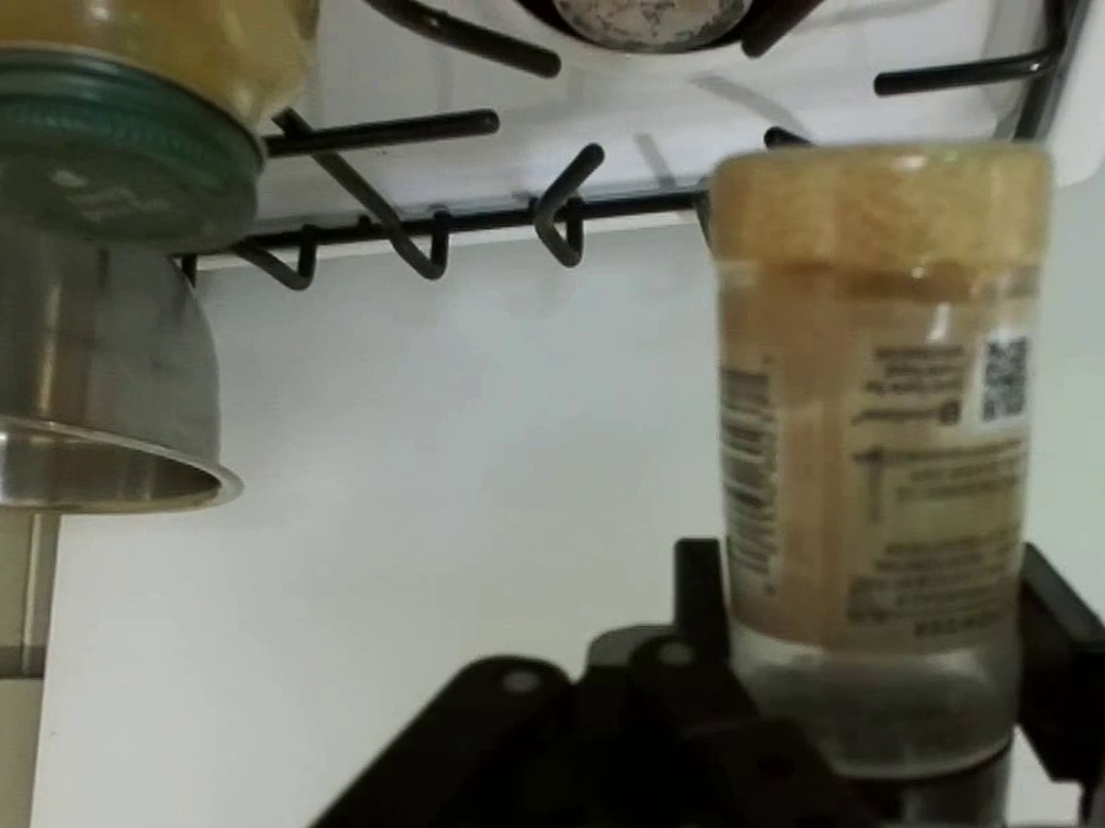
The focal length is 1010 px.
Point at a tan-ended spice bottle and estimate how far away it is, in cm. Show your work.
Position in the image: (883, 237)
Edges: (879, 147), (898, 777)
Size in the image = sqrt((898 - 879)^2 + (777 - 147)^2) = 630 px
Real size ≈ 7.8 cm
Distance = focal length * real size / size in the image = 1010 * 7.8 / 630 = 12.5 cm
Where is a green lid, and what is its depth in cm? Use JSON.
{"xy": [78, 143], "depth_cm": 13.5}
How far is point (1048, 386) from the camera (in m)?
0.41
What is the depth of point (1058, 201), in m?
0.42
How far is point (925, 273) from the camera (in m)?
0.12
